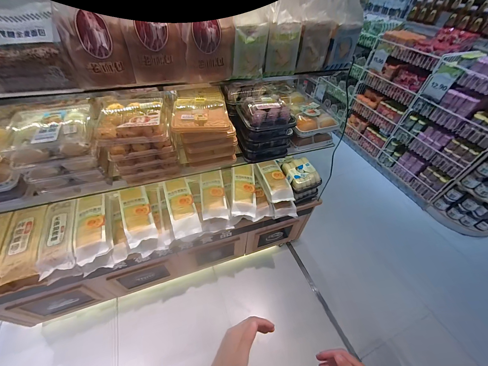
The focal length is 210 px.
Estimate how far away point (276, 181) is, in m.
1.08
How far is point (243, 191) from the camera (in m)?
1.03
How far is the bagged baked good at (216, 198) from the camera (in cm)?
100.2
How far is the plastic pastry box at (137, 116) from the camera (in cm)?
65.6
